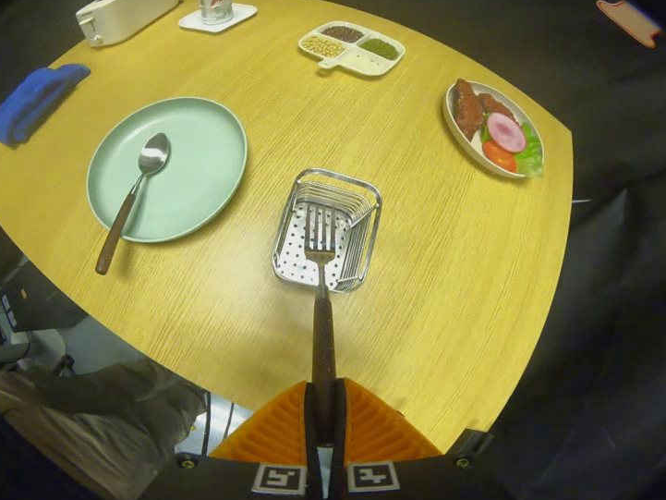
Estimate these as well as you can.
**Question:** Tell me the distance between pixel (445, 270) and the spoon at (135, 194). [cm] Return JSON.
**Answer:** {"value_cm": 38.8}

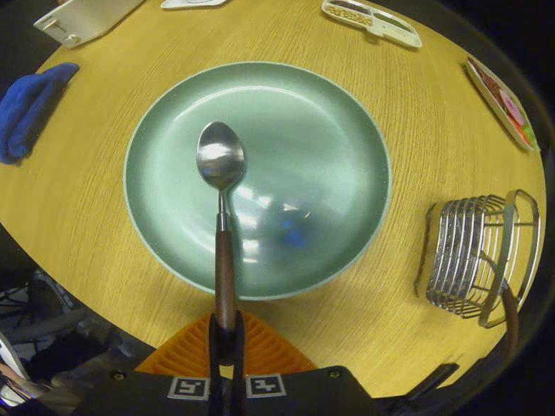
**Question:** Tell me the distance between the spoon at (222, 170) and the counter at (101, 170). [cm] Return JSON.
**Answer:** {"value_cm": 13.7}

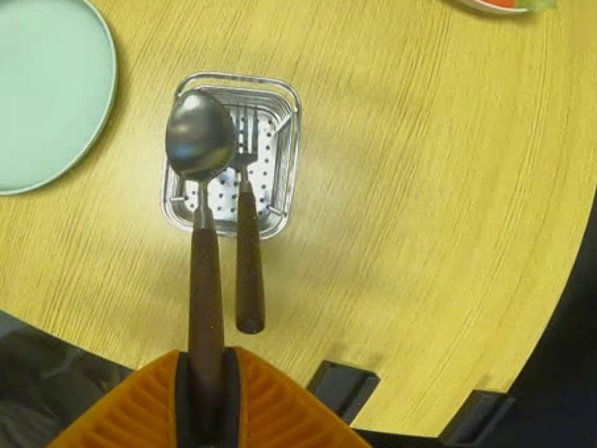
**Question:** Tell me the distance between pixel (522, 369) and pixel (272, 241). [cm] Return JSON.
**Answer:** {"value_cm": 33.2}

